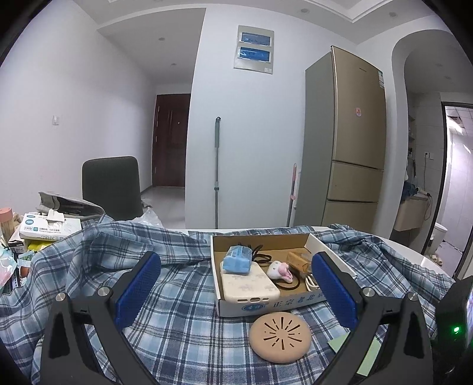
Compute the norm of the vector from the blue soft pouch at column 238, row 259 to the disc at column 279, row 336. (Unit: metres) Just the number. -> 0.13
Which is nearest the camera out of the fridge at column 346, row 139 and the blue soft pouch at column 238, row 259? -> blue soft pouch
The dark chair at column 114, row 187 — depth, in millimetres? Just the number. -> 833
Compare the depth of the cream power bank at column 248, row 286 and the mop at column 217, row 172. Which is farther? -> mop
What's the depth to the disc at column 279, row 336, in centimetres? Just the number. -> 17
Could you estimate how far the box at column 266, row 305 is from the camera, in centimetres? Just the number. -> 22
